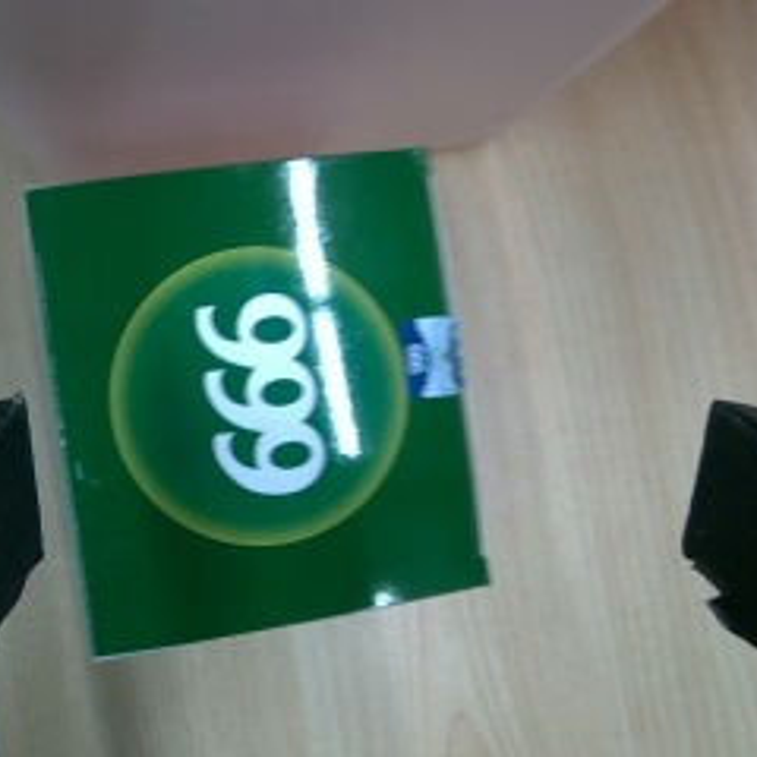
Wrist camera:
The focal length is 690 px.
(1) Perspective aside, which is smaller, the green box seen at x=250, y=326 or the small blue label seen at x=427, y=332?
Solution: The small blue label
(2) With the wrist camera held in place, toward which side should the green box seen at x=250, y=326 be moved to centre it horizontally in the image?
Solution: Right
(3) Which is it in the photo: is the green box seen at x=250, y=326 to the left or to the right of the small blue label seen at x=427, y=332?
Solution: Left
